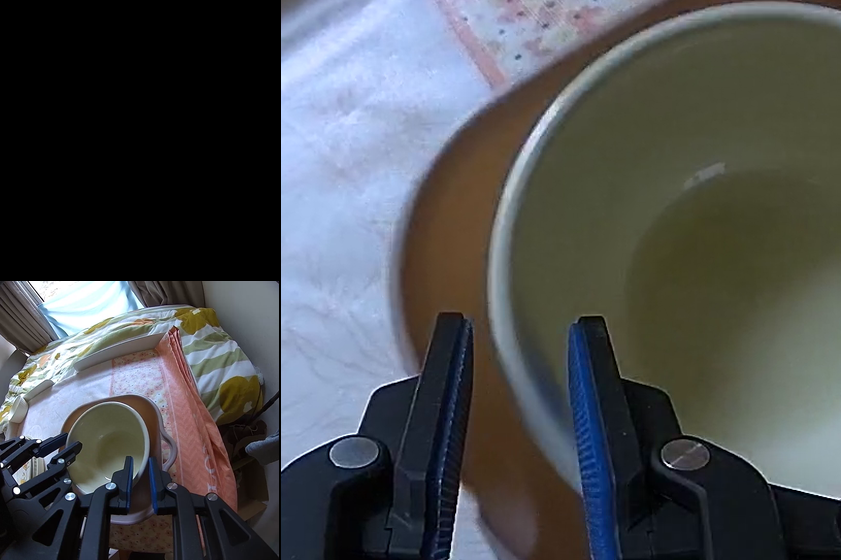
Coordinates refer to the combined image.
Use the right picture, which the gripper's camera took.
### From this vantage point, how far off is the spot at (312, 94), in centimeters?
Roughly 22.6 cm from the viewpoint.

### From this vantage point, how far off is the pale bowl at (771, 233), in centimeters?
Roughly 14.8 cm from the viewpoint.

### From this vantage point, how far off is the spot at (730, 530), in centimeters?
Roughly 7.0 cm from the viewpoint.

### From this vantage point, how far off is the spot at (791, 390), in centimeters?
Roughly 14.6 cm from the viewpoint.

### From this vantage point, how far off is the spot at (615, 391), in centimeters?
Roughly 9.6 cm from the viewpoint.

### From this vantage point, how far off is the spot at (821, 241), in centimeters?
Roughly 14.5 cm from the viewpoint.

